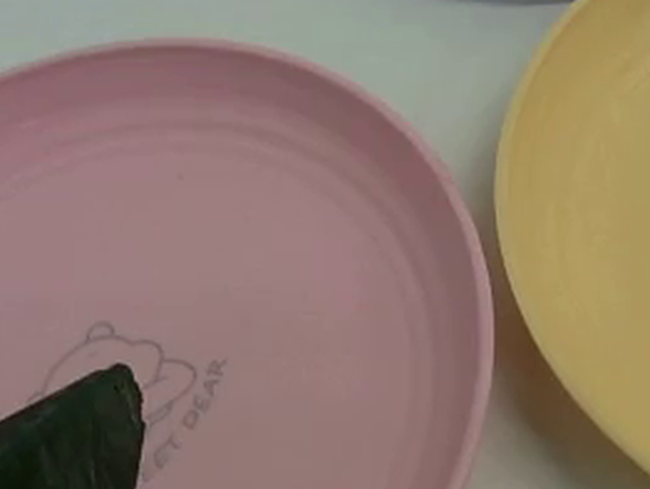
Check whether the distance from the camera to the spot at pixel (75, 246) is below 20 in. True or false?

true

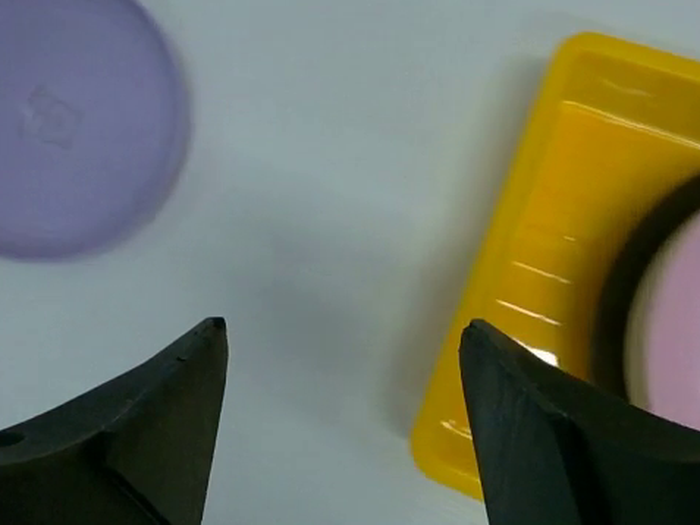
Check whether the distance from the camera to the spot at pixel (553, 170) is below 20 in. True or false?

true

